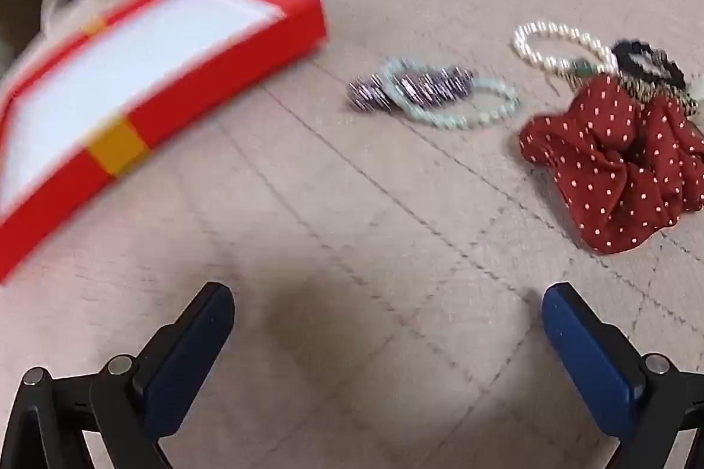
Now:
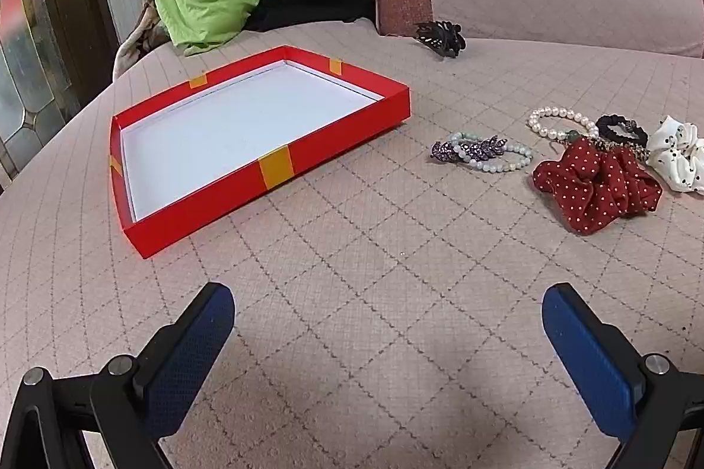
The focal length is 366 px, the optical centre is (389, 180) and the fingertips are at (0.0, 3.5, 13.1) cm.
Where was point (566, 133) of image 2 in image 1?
[571, 62]
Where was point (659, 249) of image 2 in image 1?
out of view
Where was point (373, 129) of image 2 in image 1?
[268, 63]
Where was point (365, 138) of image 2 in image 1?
[253, 79]
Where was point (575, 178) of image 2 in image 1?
[594, 150]
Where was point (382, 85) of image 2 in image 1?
out of view
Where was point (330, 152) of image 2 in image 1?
[199, 105]
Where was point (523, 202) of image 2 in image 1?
[501, 186]
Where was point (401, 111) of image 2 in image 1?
[311, 33]
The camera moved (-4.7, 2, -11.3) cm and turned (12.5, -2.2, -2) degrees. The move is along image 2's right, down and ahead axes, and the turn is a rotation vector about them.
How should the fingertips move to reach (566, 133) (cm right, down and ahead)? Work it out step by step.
In image 1: (571, 62)
Lens distortion: too large to triangulate
Estimated depth ≈ 31.4 cm
Right of the camera ≈ 16.7 cm
Down from the camera ≈ -4.5 cm
Offset = (right, down, depth) - fingertips = (16.7, -4.5, 31.4) - (0.0, 3.5, 13.1) = (16.7, -8.0, 18.3) cm
Is that point where the fingertips would close? no
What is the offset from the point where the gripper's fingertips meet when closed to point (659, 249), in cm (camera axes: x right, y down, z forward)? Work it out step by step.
In image 1: out of view, so can't triangulate
Estimated depth ≈ 20.3 cm
Right of the camera ≈ 19.1 cm
Down from the camera ≈ 4.9 cm
Offset = (right, down, depth) - fingertips = (19.1, 4.9, 20.3) - (0.0, 3.5, 13.1) = (19.1, 1.4, 7.2) cm
Is that point where the fingertips would close? no
